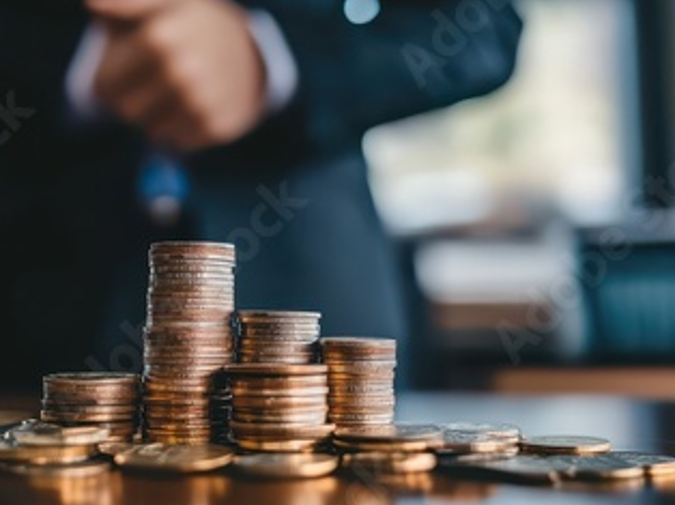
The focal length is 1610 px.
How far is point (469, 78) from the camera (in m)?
0.521
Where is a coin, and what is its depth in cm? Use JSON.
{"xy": [44, 469], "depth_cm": 32.4}
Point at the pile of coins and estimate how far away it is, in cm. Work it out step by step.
Position in the image: (188, 342)
Edge pixels: (183, 443), (192, 243)
Size in pixels = √((192 - 183)² + (443 - 243)²) = 200 px
True size ≈ 4.7 cm
Distance = focal length · true size / size in pixels = 1610 · 4.7 / 200 = 37.8 cm
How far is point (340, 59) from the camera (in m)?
0.481
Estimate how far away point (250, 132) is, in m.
0.469
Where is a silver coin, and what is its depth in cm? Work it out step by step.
Position in the image: (508, 469)
Edge pixels: (439, 465), (564, 469)
Size in pixels = √((564 - 439)² + (469 - 465)²) = 125 px
True size ≈ 2.5 cm
Distance = focal length · true size / size in pixels = 1610 · 2.5 / 125 = 32.2 cm
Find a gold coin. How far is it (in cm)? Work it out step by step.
Position in the image: (175, 458)
Edge pixels: (115, 458), (233, 456)
Size in pixels = √((233 - 115)² + (458 - 456)²) = 118 px
True size ≈ 2.4 cm
Distance = focal length · true size / size in pixels = 1610 · 2.4 / 118 = 32.7 cm
